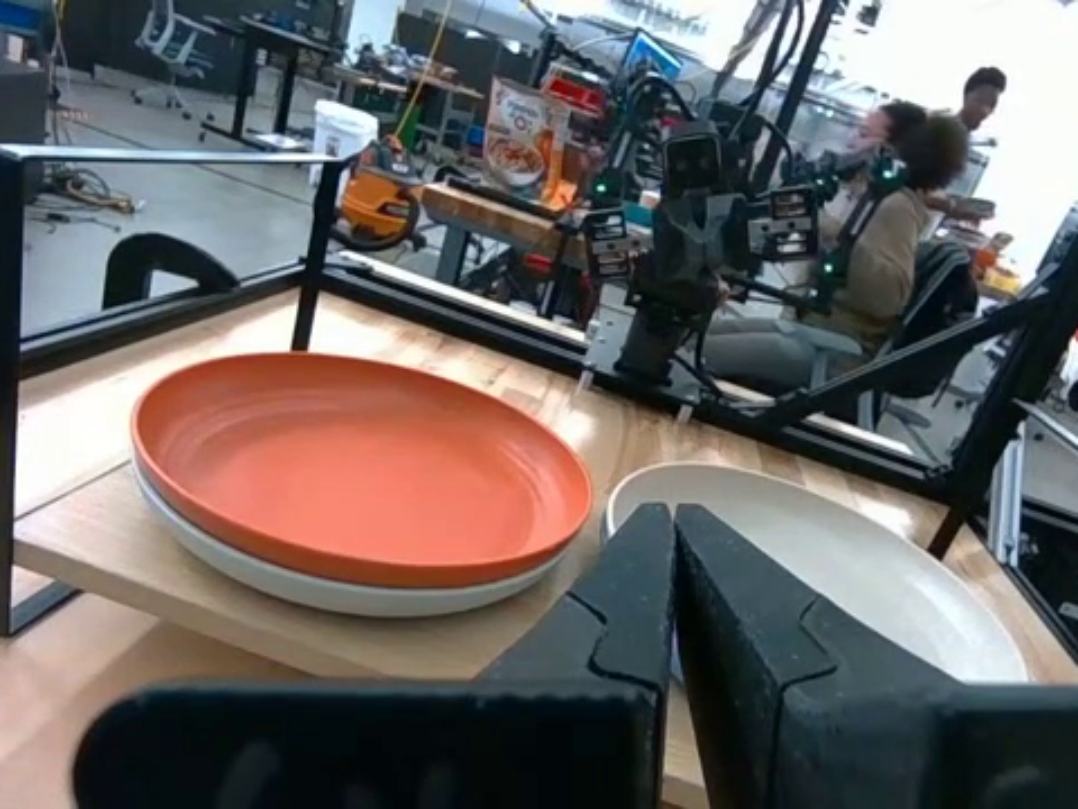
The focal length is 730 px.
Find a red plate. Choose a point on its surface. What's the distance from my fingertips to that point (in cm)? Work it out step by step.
Where the fingertips would meet: pixel (681, 538), depth: about 11.0 cm
Red plate: pixel (346, 464), depth: about 35.1 cm
Ahead = object depth - fingertip depth = 35.1 - 11.0 = 24.1 cm
Right of the fingertips: about -13.9 cm
Down from the fingertips: about 0.6 cm
Total distance = sqrt(ahead^2 + right^2 + down^2) = sqrt(24.1^2 + (-13.9)^2 + 0.6^2) = 27.8 cm
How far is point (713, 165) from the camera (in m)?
0.577
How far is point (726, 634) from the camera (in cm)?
7.3
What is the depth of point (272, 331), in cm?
61.6
